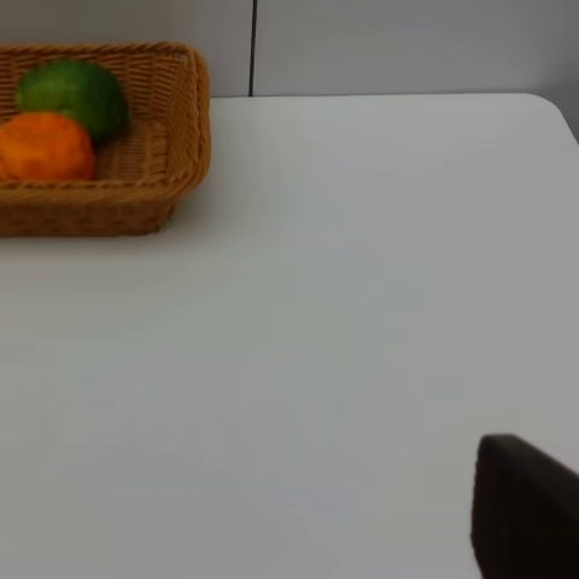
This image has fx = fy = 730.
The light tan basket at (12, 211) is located 433 mm from the end effector's fingertips.
